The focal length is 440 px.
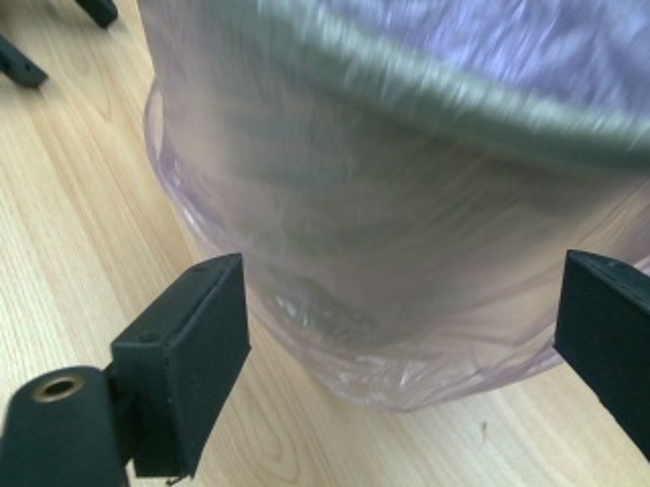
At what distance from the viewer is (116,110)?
0.319 m

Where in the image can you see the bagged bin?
(441, 183)

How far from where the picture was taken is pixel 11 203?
0.894 feet

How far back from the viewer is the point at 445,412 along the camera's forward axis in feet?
0.803

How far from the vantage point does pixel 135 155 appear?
0.302 m

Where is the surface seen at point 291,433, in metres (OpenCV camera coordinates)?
(-0.017, 0.098, 0.229)

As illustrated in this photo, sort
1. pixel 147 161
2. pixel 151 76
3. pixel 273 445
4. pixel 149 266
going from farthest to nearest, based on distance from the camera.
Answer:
pixel 151 76 → pixel 147 161 → pixel 149 266 → pixel 273 445

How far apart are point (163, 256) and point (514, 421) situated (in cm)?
22.7

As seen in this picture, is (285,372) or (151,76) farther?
(151,76)

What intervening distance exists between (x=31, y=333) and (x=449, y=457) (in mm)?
228

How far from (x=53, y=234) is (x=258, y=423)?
160mm

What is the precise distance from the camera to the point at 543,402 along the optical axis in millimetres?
256

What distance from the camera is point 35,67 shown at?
11.76 inches

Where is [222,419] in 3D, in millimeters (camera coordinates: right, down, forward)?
(-51, 89, 229)

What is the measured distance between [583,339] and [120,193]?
0.274 metres

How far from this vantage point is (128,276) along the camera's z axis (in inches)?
10.23

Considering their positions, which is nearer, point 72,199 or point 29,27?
point 72,199

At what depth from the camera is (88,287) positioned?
254 millimetres
